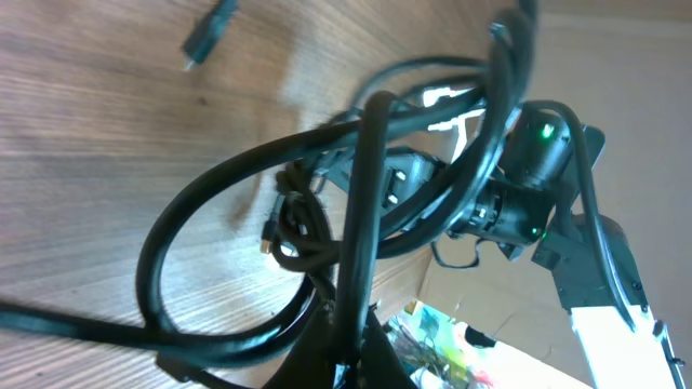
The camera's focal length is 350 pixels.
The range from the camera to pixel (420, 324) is 253 cm.
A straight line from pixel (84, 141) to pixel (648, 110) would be 94 cm long.
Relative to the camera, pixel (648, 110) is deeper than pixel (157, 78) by 49 cm.
